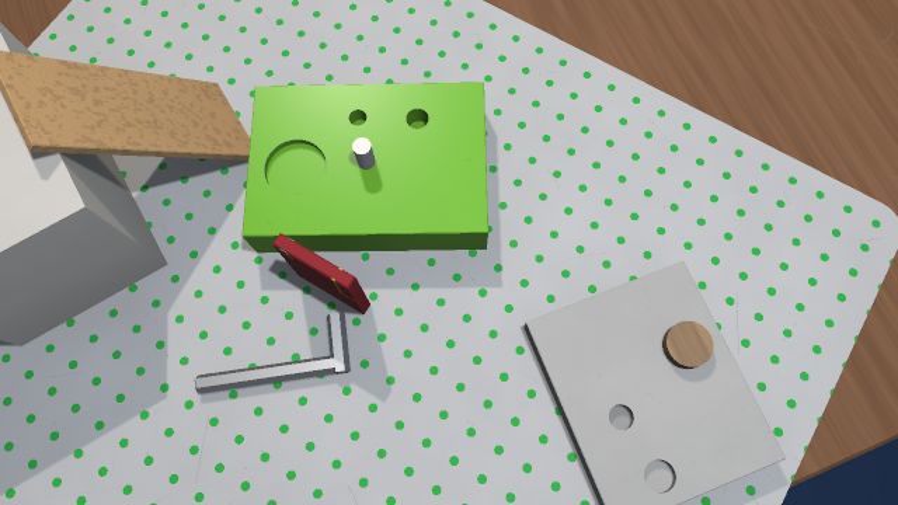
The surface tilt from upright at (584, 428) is 90°.
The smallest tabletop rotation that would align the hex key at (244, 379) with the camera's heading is 85°.
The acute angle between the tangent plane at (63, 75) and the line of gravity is 39°.
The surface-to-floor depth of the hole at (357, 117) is 0.01 m.
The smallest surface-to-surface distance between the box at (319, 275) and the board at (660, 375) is 0.08 m.
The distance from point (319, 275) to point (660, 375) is 0.17 m.
